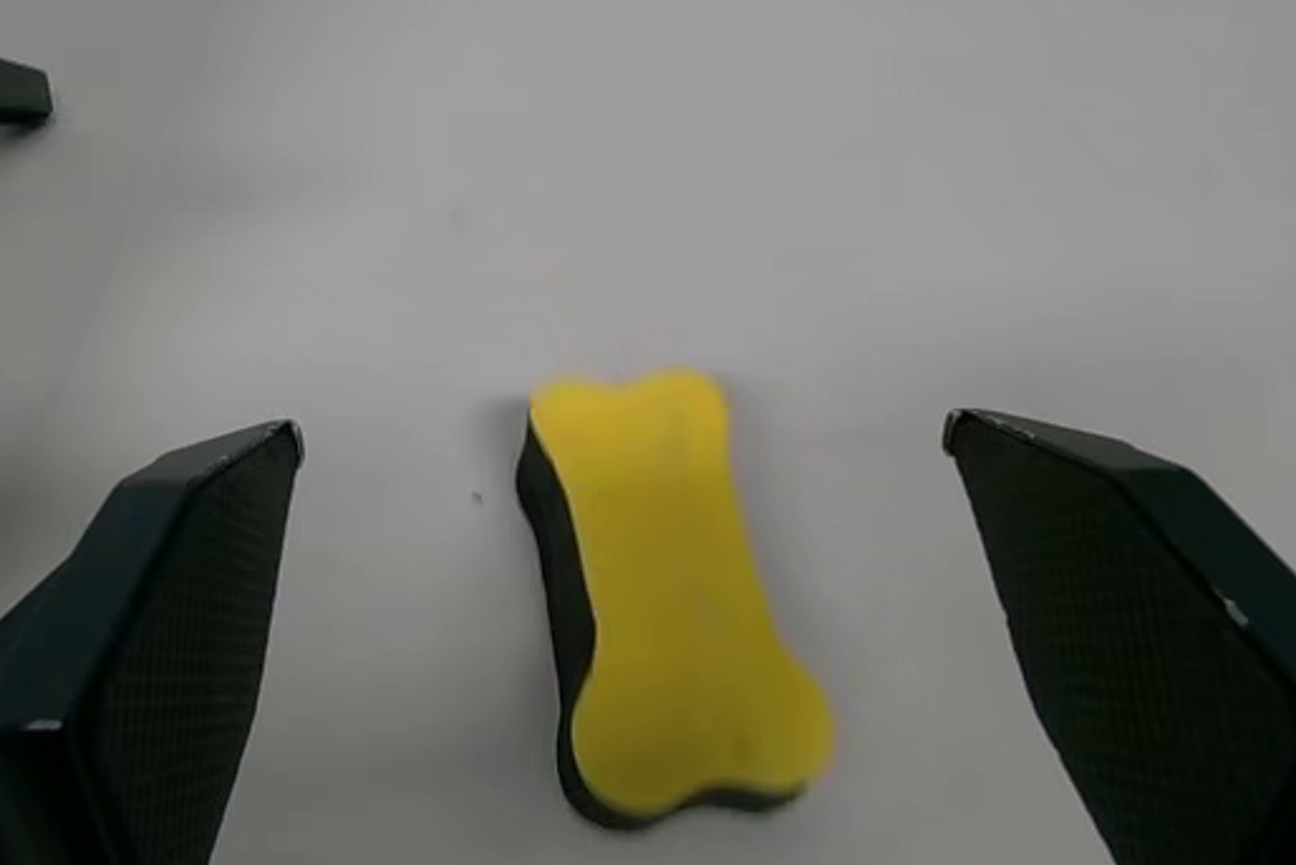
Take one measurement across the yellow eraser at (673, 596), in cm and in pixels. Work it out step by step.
Actual size ≈ 6.9 cm
Endpoints: (642, 380), (703, 801)
Size in the image = √((703 − 642)² + (801 − 380)²) = 425 px
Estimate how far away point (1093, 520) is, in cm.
7.8
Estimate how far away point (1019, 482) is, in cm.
9.0
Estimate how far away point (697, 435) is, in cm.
17.1
